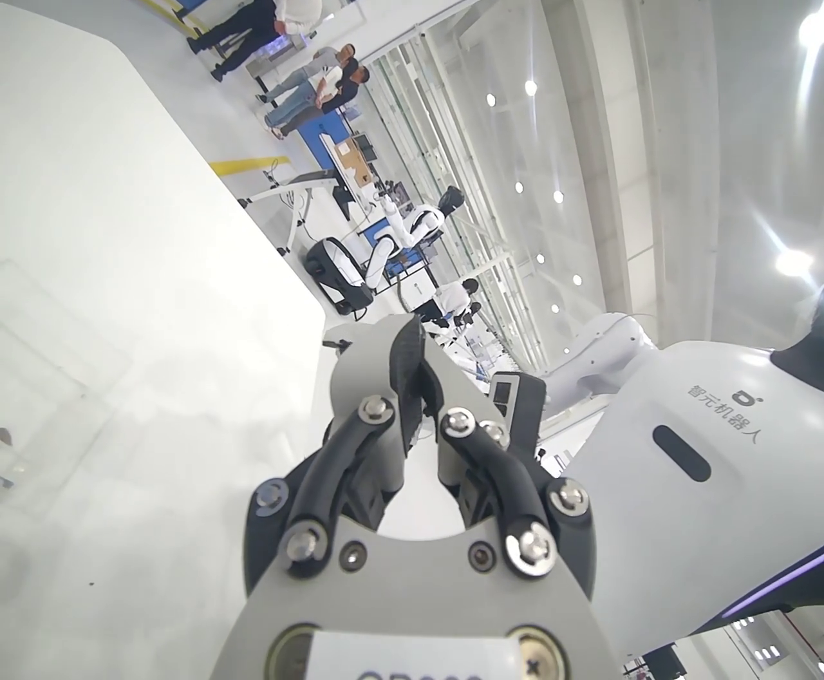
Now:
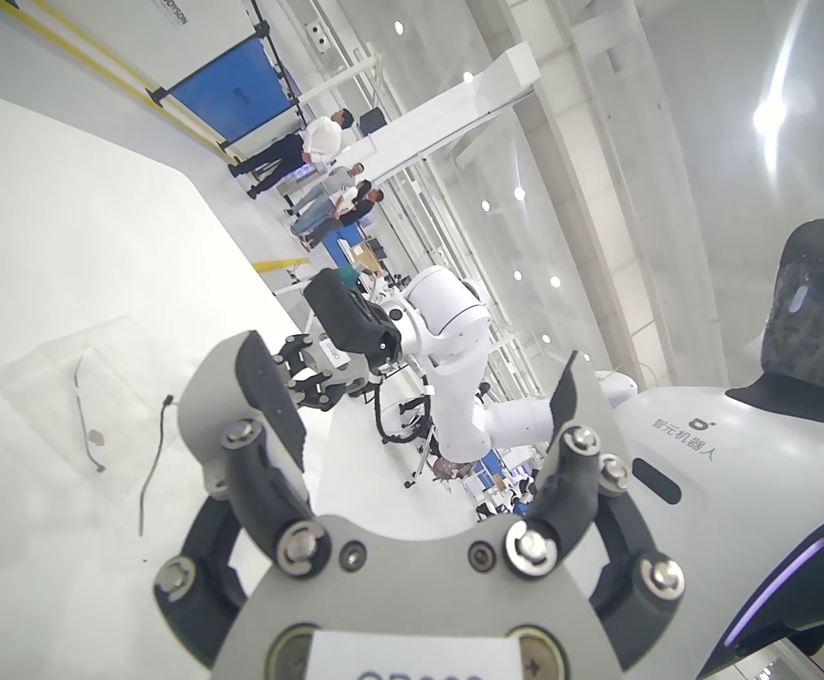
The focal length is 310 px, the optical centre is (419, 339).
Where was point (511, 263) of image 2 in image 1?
[513, 173]
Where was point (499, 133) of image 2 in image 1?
[513, 8]
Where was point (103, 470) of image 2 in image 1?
[11, 485]
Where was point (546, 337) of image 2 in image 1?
[540, 256]
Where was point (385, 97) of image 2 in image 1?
out of view
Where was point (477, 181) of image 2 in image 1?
[484, 68]
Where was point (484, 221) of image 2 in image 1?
[487, 118]
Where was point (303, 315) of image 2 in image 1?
[285, 226]
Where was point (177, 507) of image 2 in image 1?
[129, 509]
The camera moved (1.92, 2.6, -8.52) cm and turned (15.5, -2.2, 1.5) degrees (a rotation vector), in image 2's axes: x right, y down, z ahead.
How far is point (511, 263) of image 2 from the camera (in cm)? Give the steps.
In image 1: (513, 173)
Lens distortion: small
Corrected for the turn = (513, 173) rotated by (-15.5, 2.2, -1.5) degrees = (513, 266)
Disparity in y = 266 - 263 = 3 px, too small to triangulate
Depth ≈ 560.6 cm
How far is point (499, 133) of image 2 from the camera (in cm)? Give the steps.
In image 1: (513, 8)
Lens distortion: too large to triangulate
Depth ≈ 417.3 cm
